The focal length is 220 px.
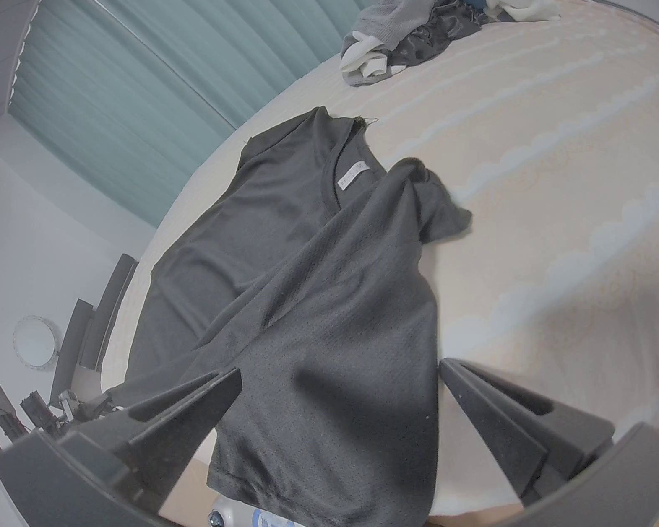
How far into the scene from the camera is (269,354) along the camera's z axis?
12.1 centimetres

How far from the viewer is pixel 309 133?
10.58 inches

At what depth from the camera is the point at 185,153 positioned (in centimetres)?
148.7

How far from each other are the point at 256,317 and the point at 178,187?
2254mm

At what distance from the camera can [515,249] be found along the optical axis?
84mm

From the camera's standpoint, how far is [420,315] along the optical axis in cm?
9.6

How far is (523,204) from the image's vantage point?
89 millimetres

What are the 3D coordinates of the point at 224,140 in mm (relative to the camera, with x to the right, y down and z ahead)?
(-818, -951, 1448)

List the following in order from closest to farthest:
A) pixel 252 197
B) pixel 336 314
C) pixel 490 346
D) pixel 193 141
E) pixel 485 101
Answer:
1. pixel 490 346
2. pixel 336 314
3. pixel 485 101
4. pixel 252 197
5. pixel 193 141

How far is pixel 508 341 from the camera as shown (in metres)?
0.070

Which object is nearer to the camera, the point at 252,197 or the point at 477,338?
the point at 477,338

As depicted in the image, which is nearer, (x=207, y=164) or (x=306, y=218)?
(x=306, y=218)

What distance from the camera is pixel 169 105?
114.5 cm

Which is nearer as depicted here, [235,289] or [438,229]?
[438,229]

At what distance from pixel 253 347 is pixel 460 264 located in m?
0.131

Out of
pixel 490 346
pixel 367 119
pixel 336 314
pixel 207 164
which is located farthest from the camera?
pixel 207 164

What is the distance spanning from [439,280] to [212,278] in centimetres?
24.3

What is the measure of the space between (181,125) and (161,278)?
1594 mm

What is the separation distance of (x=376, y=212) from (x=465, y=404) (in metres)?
0.100

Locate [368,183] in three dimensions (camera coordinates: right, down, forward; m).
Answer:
(0.031, -0.064, 0.165)

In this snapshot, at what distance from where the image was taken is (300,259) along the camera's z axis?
0.143 metres

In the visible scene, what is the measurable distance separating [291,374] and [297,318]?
3.1 centimetres

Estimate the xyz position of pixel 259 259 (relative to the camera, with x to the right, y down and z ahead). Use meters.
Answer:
(-0.066, -0.004, 0.202)
